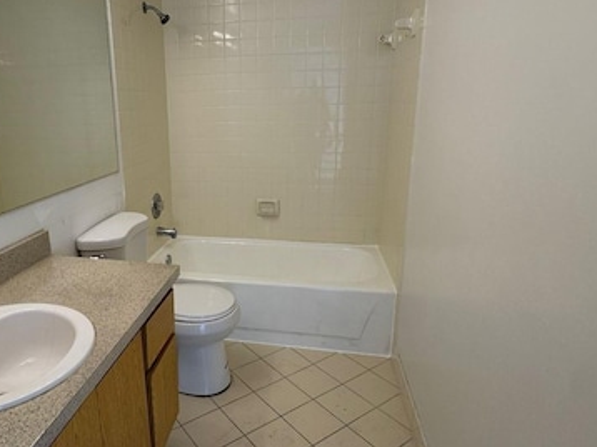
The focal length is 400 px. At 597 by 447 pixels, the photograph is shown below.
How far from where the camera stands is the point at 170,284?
1.27 meters

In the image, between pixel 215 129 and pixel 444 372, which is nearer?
pixel 444 372

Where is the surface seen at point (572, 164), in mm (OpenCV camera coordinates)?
(457, -107, 813)

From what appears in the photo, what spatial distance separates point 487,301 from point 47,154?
1.55 metres

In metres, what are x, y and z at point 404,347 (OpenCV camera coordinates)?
(0.47, 0.60, 2.13)

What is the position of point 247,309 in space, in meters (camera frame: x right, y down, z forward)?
(-0.33, 0.49, 2.32)

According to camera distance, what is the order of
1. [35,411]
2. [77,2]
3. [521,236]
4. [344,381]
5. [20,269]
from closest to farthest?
[35,411] < [521,236] < [20,269] < [77,2] < [344,381]

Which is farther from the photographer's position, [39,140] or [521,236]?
[39,140]

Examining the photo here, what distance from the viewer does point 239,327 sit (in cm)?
237

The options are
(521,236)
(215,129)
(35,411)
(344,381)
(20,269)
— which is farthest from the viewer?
(215,129)

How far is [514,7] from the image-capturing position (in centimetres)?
104

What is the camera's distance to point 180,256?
2.75 m

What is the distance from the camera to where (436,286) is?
1626 millimetres

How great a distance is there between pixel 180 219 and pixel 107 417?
2.11 m

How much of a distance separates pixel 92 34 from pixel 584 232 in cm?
187

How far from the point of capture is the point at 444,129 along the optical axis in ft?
5.11

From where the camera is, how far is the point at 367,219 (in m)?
2.88

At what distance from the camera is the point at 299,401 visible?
1.96m

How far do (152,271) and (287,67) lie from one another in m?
1.81

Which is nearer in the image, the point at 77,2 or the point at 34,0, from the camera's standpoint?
the point at 34,0

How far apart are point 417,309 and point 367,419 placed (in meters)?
0.54

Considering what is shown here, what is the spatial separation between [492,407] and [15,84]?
1.74 metres

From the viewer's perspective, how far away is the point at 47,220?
4.51 ft
